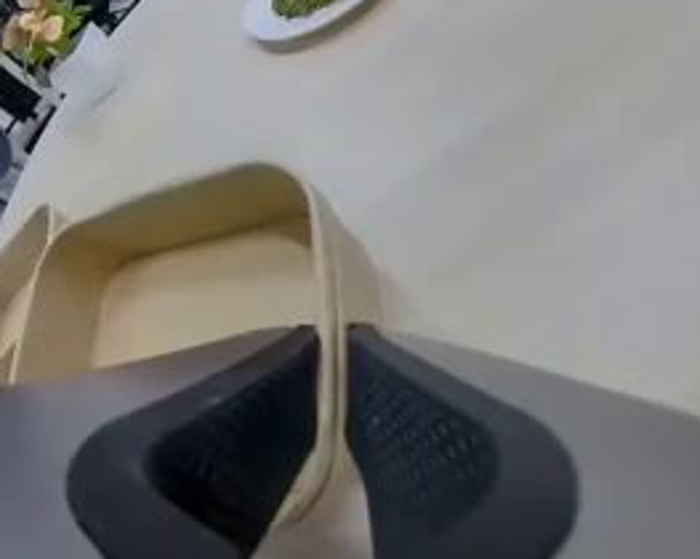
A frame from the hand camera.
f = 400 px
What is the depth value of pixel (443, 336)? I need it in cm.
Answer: 16.7
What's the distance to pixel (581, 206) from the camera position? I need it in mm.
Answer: 151
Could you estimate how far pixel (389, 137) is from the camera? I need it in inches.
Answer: 8.1
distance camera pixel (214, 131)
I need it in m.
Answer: 0.281
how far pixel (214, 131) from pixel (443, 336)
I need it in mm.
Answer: 224
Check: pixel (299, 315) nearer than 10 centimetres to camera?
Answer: no
